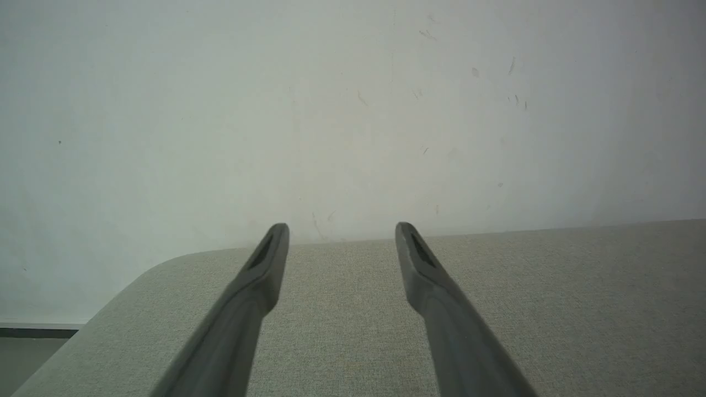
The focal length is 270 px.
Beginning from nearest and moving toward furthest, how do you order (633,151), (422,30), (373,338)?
(373,338) < (422,30) < (633,151)

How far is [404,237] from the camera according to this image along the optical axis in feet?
0.31

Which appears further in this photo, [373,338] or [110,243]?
[110,243]

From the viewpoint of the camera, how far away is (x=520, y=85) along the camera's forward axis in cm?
47.4

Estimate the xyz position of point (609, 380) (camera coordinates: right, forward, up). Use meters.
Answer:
(0.202, 0.198, -0.148)

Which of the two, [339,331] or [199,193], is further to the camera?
[199,193]

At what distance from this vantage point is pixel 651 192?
1.789 feet

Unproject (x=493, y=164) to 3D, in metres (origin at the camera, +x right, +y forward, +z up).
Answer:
(0.285, 0.536, 0.057)

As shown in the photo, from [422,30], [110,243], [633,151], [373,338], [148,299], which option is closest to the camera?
[373,338]

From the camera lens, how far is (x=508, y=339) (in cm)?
24.1

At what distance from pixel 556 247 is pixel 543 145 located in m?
0.23

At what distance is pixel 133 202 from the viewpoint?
24.01 inches

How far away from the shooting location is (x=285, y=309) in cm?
31.5

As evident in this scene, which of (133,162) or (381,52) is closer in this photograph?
(381,52)

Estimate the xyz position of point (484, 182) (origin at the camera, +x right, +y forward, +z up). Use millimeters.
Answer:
(274, 553, 20)

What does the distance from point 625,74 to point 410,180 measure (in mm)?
426

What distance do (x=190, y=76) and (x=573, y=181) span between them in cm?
78.2

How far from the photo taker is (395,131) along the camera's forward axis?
518 mm

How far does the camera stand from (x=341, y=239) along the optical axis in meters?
0.63

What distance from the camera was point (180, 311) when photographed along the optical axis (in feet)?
1.11

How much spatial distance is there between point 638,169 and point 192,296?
2.772 ft

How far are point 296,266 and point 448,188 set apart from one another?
34.6 cm

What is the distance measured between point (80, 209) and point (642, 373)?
98.7 cm
